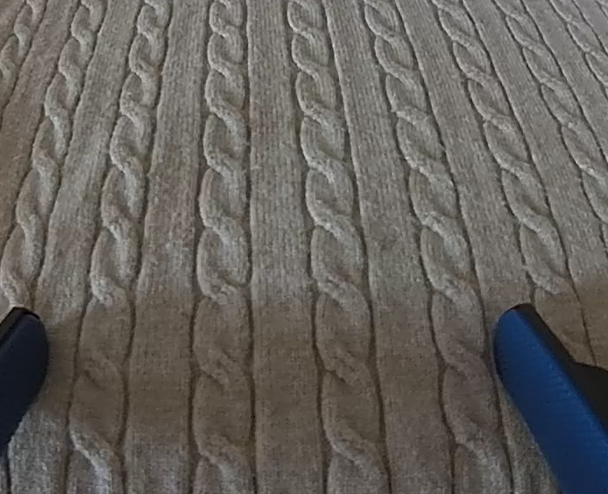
(1) Could you estimate how far pixel (x=172, y=138) is from the camera (inches)? Round it.
Solution: 5 inches
(2) How far away does pixel (x=70, y=323) sit from the point where this was shot (inches)? Round it.
Solution: 4 inches
(3) Camera distance of pixel (x=172, y=141) (inches)? Round it.
Solution: 5 inches
(4) Find the depth of pixel (x=384, y=198). Answer in inches. Round it.
Solution: 5 inches
